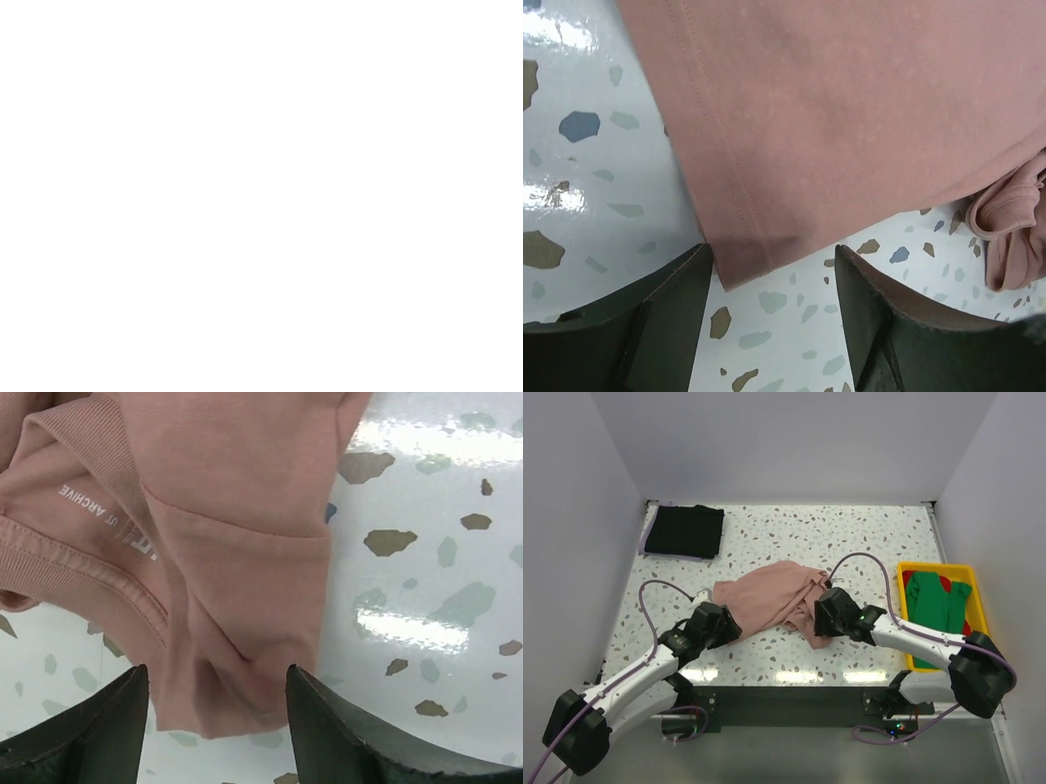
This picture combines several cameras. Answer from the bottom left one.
Find the left/right offset of the ribbed collar @ (11, 548) relative to the tips of the gripper. Round it. Use a full sentence. Answer: The left/right gap between the gripper fingers and the ribbed collar @ (11, 548) measures 8cm left.
The ribbed collar @ (11, 548) — how far ahead of the fingertips along the approach axis? Round it. Use a full sentence. Answer: The fingertips would draw even with the ribbed collar @ (11, 548) after a forward move of 4cm.
